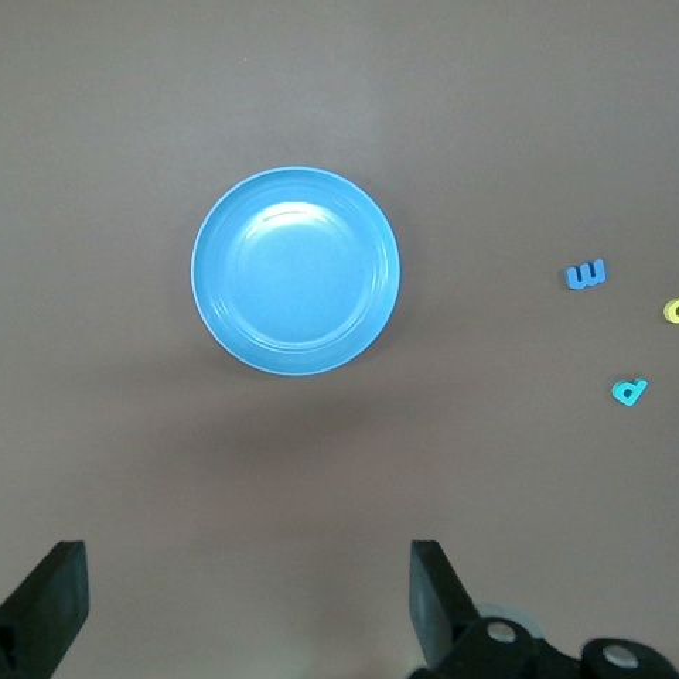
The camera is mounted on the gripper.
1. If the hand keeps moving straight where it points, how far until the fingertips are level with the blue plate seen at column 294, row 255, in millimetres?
383 mm along the approach axis.
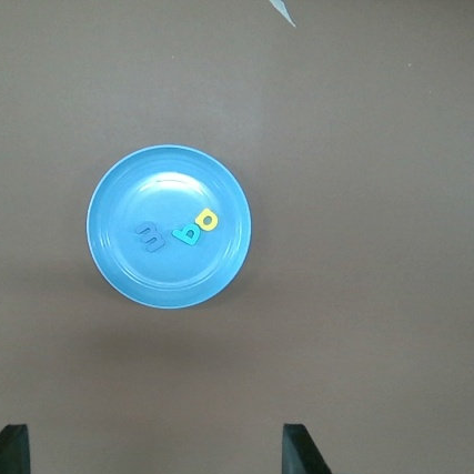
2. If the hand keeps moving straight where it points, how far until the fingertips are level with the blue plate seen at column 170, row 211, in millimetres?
380 mm along the approach axis.
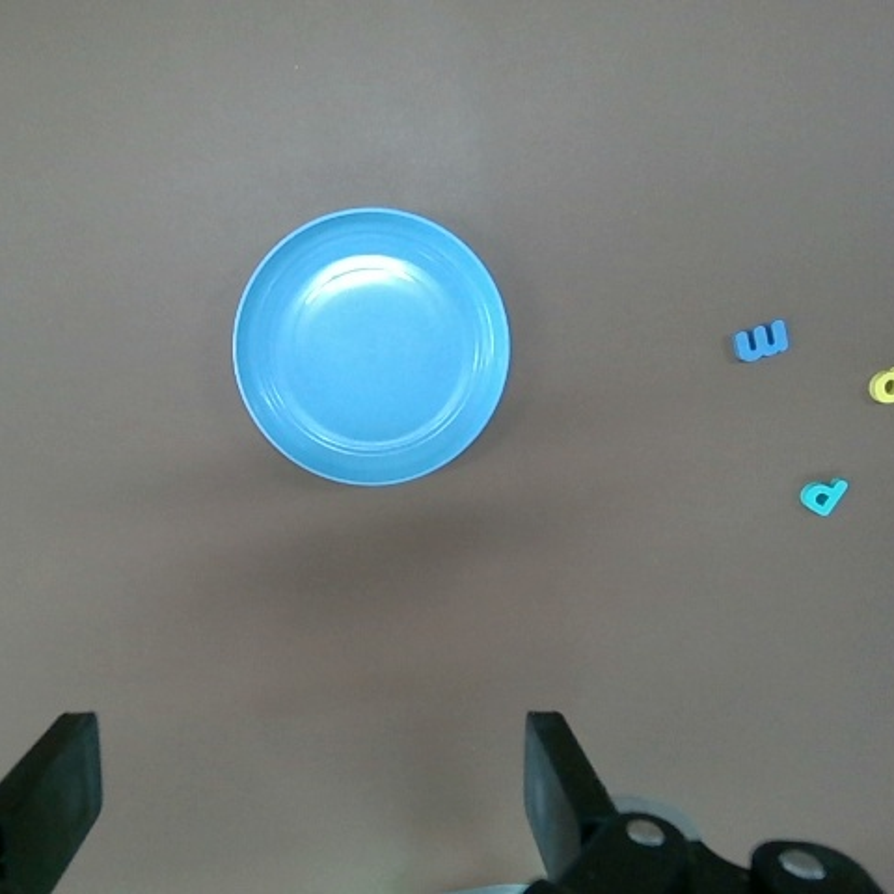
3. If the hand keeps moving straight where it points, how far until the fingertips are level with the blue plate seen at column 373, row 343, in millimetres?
381 mm along the approach axis.
